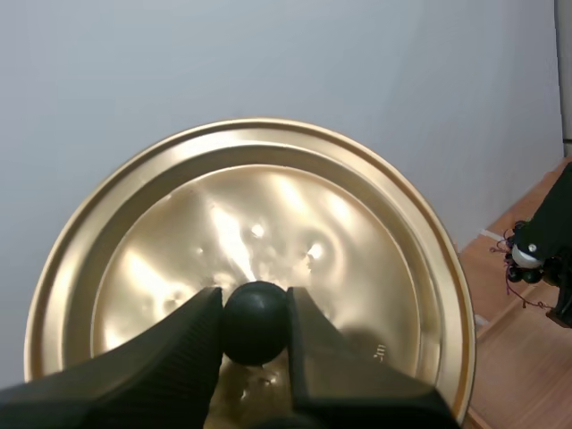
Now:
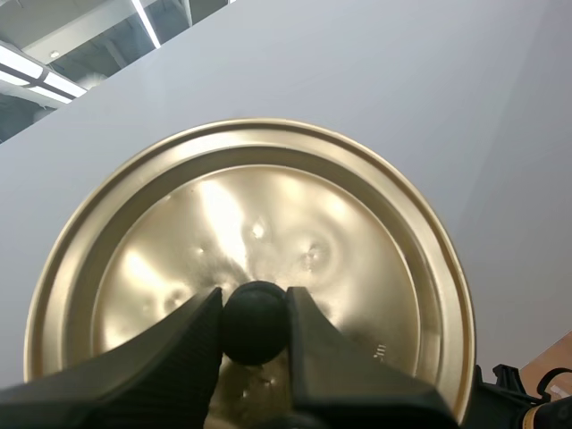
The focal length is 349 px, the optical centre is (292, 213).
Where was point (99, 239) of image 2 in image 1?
moved
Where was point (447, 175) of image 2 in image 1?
[361, 74]
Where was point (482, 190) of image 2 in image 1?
[397, 96]
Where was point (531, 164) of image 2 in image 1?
[448, 69]
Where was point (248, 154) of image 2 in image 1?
moved
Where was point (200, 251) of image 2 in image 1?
moved
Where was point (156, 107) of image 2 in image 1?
out of view
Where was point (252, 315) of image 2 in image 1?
moved
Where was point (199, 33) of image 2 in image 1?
out of view
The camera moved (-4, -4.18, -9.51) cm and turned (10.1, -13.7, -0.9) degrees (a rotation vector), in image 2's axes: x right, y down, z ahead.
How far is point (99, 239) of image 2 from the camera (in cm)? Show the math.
Match in image 1: it moved, so can't triangulate
Depth by eye: about 14.4 cm
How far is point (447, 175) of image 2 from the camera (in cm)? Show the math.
Match in image 1: (361, 74)
Lens distortion: small
Without the rotation = (361, 74) rotated by (-10.1, 13.7, 0.9) degrees = (449, 135)
Parallax in y = 135 - 175 = -40 px
Pixels from centre = 135 - 213 = -78 px
Depth = (focal length * move down - pixels from centre * move ahead) / parallax = (349 * (-4.18) - (-78) * (-9.51)) / (-40) = (-1458.82 - 741.78) / (-40) = -2200.6 / (-40) = 55.0 cm
